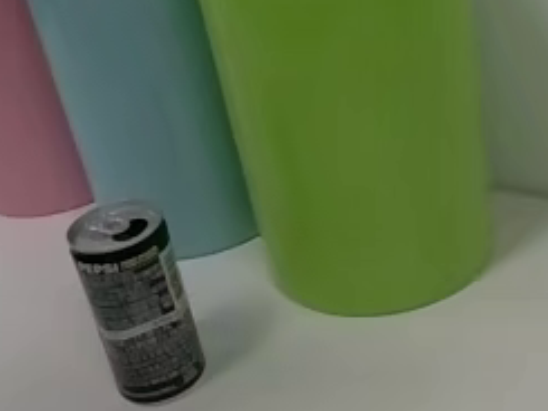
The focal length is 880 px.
the can at pixel (128,269) width, estimated (centimeters) = 4.6
object length the can at pixel (128,269) (centimeters) = 11.2
the can at pixel (128,269) camera range (centimeters) = 44.7
Distance (the can at pixel (128,269), the light blue bin at pixel (121,27)) (centimeters) = 17.6
